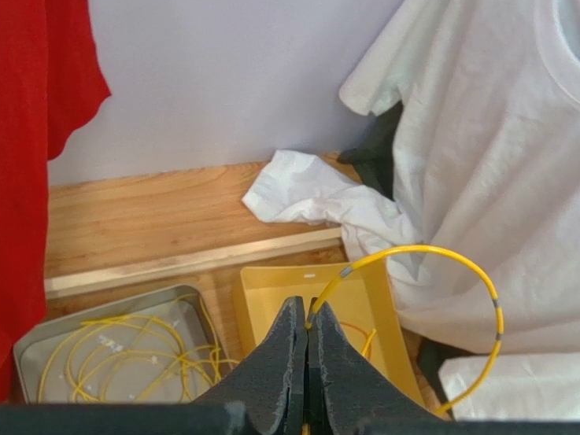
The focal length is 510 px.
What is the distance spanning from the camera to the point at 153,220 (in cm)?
62.6

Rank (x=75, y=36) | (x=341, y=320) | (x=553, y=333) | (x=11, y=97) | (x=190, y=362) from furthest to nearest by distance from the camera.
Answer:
(x=341, y=320) → (x=190, y=362) → (x=75, y=36) → (x=553, y=333) → (x=11, y=97)

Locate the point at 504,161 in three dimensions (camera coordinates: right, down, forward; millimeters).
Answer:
(181, -47, 428)

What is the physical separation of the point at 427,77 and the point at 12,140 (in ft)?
1.346

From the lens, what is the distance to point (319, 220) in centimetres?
66.0

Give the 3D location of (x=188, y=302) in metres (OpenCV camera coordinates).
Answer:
(-0.116, 0.098, 0.585)

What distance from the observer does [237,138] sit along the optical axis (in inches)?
25.73

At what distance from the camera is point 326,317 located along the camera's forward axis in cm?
12.2

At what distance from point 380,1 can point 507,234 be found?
0.871ft

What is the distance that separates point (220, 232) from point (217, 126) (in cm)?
13.0

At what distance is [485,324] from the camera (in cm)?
42.9

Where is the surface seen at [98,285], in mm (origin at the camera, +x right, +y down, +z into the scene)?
(-198, 72, 533)

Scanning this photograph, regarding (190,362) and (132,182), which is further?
(132,182)

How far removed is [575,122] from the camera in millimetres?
354

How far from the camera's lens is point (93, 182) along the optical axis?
0.625 metres

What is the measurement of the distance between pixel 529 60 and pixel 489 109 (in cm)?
5.9

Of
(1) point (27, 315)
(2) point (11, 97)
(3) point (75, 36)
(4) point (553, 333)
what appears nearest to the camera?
(2) point (11, 97)

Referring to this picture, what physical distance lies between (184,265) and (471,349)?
31.2 centimetres

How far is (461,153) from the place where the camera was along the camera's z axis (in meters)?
0.493

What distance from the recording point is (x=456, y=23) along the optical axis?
1.653 ft

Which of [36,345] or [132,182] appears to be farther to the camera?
[132,182]

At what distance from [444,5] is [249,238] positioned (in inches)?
13.59
